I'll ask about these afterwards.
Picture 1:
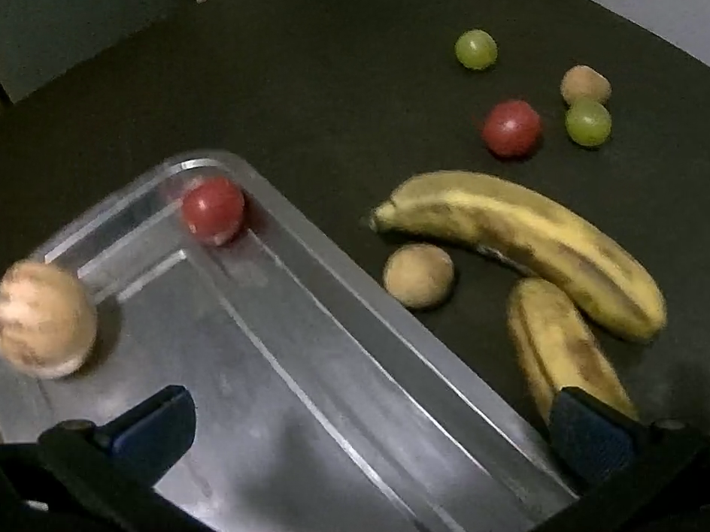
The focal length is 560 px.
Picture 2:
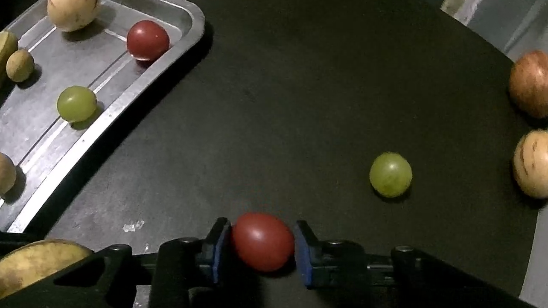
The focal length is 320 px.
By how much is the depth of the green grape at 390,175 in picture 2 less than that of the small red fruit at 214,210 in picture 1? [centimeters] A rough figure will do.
8 cm

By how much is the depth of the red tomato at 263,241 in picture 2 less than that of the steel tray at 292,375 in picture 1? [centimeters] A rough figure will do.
9 cm

